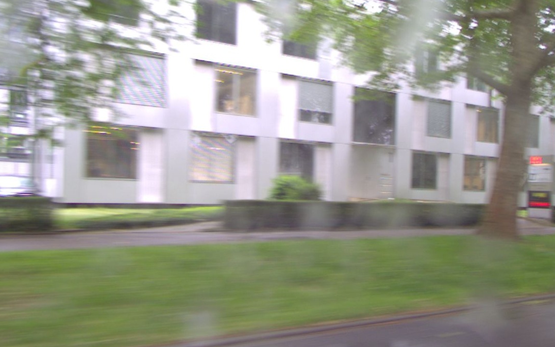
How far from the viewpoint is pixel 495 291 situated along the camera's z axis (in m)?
7.76

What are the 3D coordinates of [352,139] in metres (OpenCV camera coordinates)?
(4.49, -1.95, 30.46)

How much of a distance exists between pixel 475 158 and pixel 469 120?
185 inches

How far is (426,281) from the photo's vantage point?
305 inches

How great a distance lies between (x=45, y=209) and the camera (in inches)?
501

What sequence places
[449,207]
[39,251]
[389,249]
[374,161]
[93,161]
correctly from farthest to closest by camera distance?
[374,161], [93,161], [449,207], [389,249], [39,251]

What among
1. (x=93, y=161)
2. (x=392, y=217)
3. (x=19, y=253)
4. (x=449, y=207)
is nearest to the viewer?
(x=19, y=253)

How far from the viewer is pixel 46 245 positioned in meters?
9.24

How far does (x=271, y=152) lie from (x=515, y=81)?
1546cm

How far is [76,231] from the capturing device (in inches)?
451

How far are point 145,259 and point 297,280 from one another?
2.65 meters

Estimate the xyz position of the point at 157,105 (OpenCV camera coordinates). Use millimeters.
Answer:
(-5705, -3081, 24443)

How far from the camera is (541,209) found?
78.6 ft

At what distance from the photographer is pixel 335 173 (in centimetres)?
2981

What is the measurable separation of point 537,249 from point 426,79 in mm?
5449

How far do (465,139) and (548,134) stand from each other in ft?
32.7

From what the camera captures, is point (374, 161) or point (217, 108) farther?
point (374, 161)

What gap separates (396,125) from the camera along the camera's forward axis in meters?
32.3

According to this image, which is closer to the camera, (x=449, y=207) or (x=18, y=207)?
(x=18, y=207)

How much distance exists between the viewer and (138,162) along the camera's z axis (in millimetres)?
24079

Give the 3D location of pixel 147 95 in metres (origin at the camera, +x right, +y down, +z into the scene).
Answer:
(-6.16, -3.56, 24.32)

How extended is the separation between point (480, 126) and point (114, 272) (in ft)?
113

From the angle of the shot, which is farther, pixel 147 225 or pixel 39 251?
pixel 147 225
